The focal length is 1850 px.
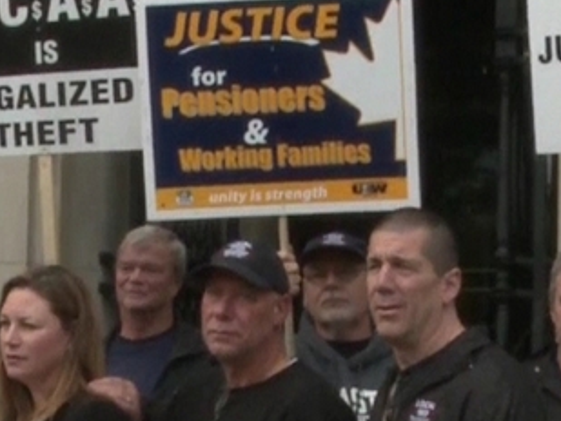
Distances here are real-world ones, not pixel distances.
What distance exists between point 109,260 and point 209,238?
0.57m

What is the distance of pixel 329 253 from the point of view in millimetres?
5691

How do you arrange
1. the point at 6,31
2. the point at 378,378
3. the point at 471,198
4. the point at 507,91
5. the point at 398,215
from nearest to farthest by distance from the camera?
the point at 398,215, the point at 378,378, the point at 6,31, the point at 507,91, the point at 471,198

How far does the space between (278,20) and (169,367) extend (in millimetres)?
1147

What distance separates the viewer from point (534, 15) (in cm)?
589

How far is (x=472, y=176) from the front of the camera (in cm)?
1109

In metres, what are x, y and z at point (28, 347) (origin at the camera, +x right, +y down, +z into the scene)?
(-0.65, 0.35, 4.74)

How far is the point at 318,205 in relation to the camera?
587cm

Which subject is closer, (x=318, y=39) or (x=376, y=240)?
(x=376, y=240)

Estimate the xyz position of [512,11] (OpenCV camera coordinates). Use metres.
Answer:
(1.01, -0.86, 8.15)

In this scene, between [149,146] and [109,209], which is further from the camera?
[109,209]

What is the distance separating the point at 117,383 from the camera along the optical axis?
488 cm

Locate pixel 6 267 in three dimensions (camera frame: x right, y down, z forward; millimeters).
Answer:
(-1297, 270, 8727)

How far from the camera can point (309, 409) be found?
14.8ft

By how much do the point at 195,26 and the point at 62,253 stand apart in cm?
333

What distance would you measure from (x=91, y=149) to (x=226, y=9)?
2.99ft

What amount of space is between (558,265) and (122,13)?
1.96m

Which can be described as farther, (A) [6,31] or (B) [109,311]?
(B) [109,311]

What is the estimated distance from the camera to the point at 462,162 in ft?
36.5

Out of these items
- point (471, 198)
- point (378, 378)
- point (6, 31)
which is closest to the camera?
point (378, 378)

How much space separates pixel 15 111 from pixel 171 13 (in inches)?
36.9

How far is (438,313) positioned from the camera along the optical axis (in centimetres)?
440

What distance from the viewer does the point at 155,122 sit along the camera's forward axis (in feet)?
19.9
